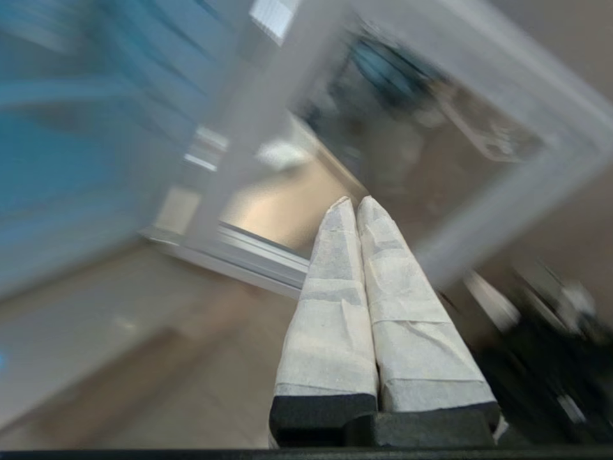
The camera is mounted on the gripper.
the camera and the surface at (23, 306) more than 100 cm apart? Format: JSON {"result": false}
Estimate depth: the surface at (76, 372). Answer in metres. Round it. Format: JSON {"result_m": 0.47}
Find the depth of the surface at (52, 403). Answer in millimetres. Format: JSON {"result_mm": 452}
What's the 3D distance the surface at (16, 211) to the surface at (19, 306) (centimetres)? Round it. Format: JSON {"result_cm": 11}
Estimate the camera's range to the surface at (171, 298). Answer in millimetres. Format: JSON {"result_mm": 578}
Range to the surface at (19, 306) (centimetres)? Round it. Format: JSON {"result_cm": 47}
